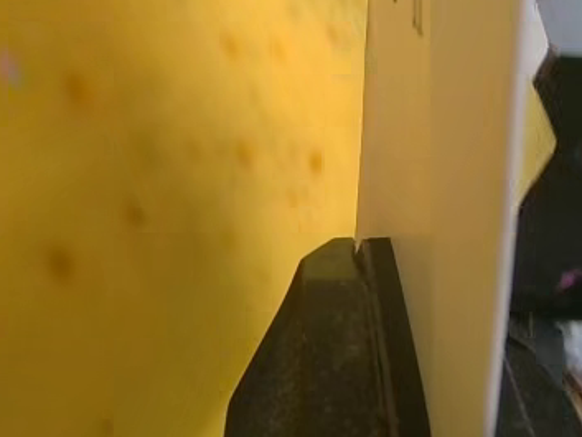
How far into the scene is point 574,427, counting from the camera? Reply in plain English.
Around 62mm.

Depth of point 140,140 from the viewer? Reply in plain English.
About 118mm.

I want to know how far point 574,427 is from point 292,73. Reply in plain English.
~119mm

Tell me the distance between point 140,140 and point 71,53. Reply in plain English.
Close to 19mm.

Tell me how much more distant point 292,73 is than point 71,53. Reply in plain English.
Estimated 53mm.

